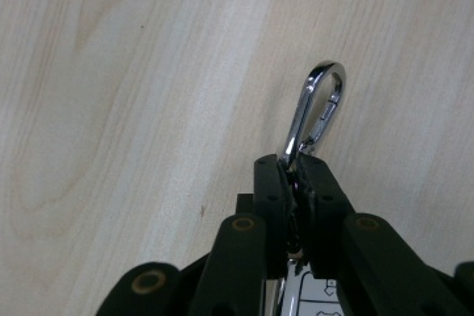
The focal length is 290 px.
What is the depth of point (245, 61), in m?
0.113
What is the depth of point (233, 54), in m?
0.113
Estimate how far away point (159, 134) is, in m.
0.115
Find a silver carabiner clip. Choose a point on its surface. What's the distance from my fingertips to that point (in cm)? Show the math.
Where the fingertips would meet: at (290, 174), depth ≈ 11.2 cm
Silver carabiner clip: at (329, 69), depth ≈ 9.5 cm
Forward = object depth - fingertip depth = 9.5 - 11.2 = -1.7 cm
Right of the fingertips ≈ 1.2 cm
Down from the fingertips ≈ -3.6 cm
Distance = √(forward² + right² + down²) = √((-1.7)² + 1.2² + (-3.6)²) = 4.2 cm
